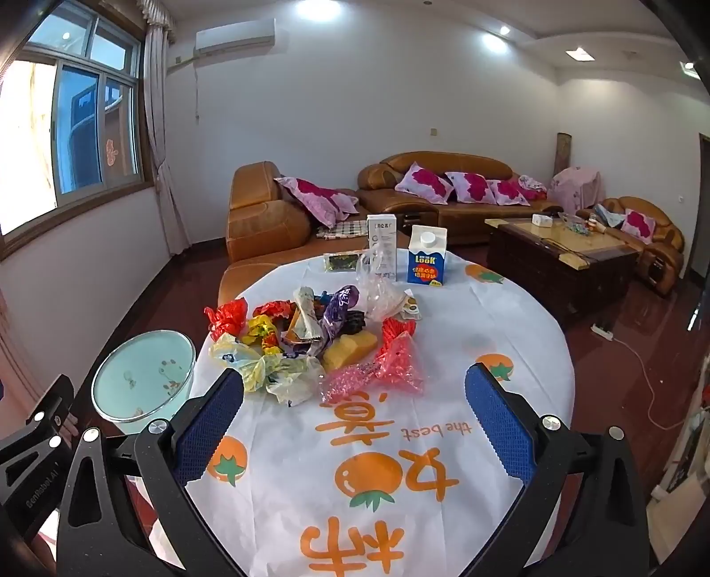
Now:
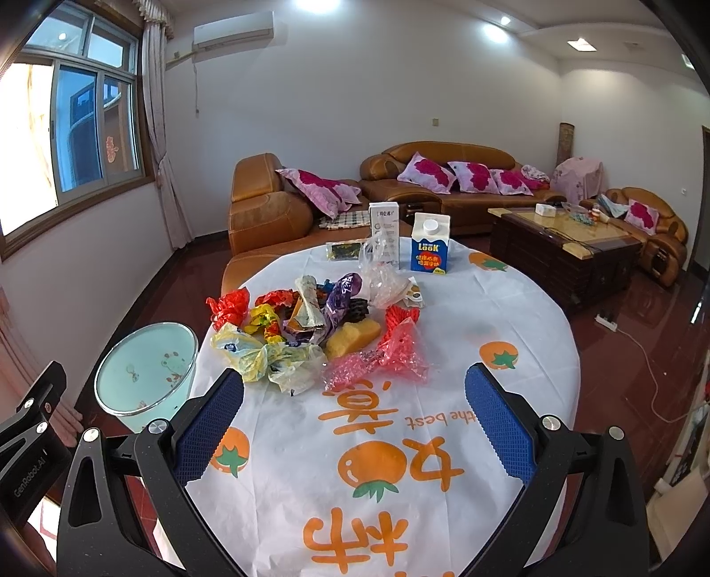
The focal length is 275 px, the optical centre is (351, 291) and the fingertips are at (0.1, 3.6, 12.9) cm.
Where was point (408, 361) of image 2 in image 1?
[404, 374]
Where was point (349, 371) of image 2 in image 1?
[346, 383]
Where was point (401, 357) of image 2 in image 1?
[397, 370]
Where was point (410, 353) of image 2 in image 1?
[406, 366]
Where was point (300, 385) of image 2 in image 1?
[297, 397]
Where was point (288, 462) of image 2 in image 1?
[286, 472]
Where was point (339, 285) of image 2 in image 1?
[336, 297]
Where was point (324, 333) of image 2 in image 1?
[321, 345]
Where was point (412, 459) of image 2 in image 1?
[408, 470]
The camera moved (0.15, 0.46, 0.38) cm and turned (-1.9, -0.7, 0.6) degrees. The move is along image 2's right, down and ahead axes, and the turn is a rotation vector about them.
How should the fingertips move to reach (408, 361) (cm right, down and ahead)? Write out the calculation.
Match in image 1: (404, 374)
Lens distortion: small
Without the rotation = (404, 374) rotated by (1.9, 0.7, -0.6) degrees = (408, 364)
Parallax in y = 364 - 361 = 3 px, too small to triangulate
Depth by eye ≈ 29.0 cm
Right of the camera ≈ 6.3 cm
Down from the camera ≈ 7.7 cm
Offset = (right, down, depth) - fingertips = (6.3, 7.7, 29.0) - (0.1, 3.6, 12.9) = (6.2, 4.1, 16.1) cm
Between the fingers? no
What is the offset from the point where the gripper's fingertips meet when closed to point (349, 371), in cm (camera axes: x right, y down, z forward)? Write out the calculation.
Match in image 1: (346, 383)
Lens distortion: small
Without the rotation = (346, 383) rotated by (1.9, 0.7, -0.6) degrees = (350, 373)
Parallax in y = 373 - 371 = 2 px, too small to triangulate
Depth by eye ≈ 29.1 cm
Right of the camera ≈ -0.2 cm
Down from the camera ≈ 8.7 cm
Offset = (right, down, depth) - fingertips = (-0.2, 8.7, 29.1) - (0.1, 3.6, 12.9) = (-0.3, 5.1, 16.2) cm
Between the fingers? no
